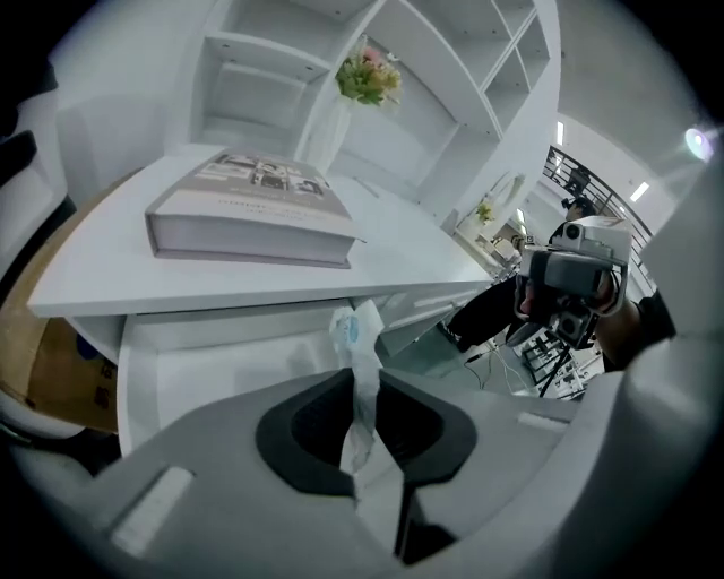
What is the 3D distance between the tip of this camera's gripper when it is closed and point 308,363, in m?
0.220

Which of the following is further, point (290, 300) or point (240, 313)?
point (240, 313)

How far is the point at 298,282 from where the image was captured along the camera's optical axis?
0.455ft

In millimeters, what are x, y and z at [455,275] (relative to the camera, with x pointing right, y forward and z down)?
(213, 362, -27)

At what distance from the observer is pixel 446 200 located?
2.526ft

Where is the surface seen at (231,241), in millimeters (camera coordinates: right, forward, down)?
(-102, 112, -36)

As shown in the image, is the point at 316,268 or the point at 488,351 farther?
the point at 488,351

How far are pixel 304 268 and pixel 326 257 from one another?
0.084ft

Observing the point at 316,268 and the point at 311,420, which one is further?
the point at 316,268

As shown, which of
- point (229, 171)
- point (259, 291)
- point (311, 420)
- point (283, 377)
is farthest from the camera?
point (283, 377)

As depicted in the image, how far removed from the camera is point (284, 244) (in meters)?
0.137

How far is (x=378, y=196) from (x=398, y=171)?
1.101ft

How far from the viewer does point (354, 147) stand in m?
0.575

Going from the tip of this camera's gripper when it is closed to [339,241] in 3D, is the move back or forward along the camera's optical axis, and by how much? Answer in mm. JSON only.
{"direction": "forward", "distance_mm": 48}

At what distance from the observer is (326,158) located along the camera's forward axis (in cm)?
37.0

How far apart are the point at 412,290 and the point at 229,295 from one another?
0.727ft

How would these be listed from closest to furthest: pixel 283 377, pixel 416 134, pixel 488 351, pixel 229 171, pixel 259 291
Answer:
pixel 259 291, pixel 229 171, pixel 283 377, pixel 416 134, pixel 488 351

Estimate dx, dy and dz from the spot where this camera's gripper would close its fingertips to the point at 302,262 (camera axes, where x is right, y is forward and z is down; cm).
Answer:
(-6.5, 4.6, -7.6)

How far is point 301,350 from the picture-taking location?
11.57 inches

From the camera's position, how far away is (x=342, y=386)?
87 millimetres

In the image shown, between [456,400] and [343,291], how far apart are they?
0.428 feet

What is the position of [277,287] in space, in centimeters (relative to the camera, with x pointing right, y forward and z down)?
(-6.6, 12.5, 0.1)

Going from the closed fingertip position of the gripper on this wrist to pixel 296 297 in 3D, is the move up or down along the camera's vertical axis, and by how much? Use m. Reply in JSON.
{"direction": "up", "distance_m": 0.044}

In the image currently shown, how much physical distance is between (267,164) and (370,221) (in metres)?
0.207

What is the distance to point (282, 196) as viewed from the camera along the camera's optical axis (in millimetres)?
149

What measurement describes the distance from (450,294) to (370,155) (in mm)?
655

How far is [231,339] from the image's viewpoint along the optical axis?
229mm
